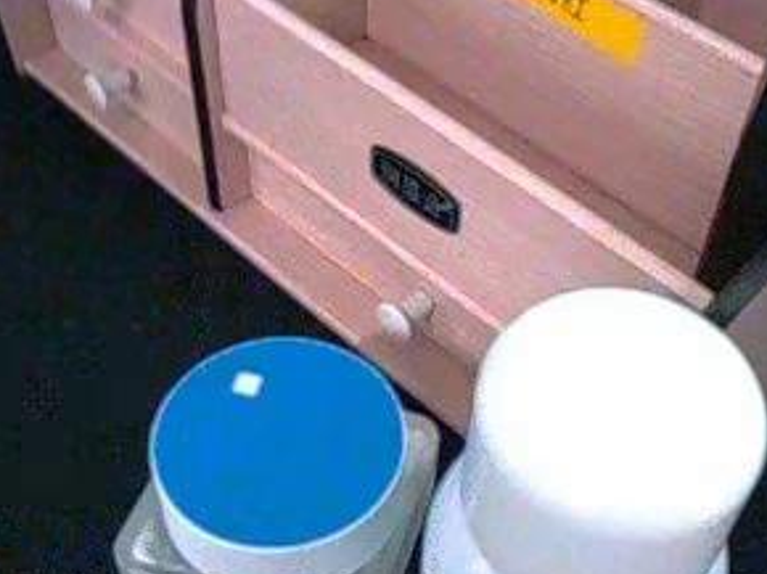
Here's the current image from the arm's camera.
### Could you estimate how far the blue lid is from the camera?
~21.9 centimeters

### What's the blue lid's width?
~5.2 centimeters

